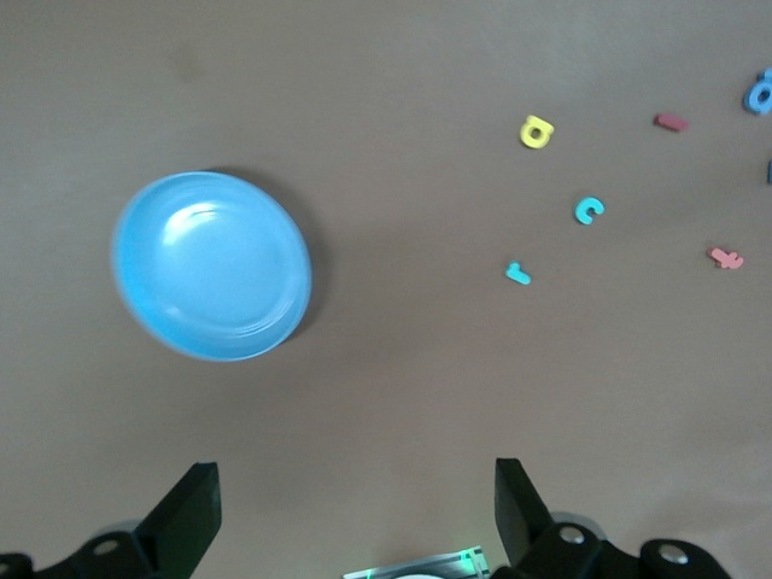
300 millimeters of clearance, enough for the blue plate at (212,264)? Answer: yes
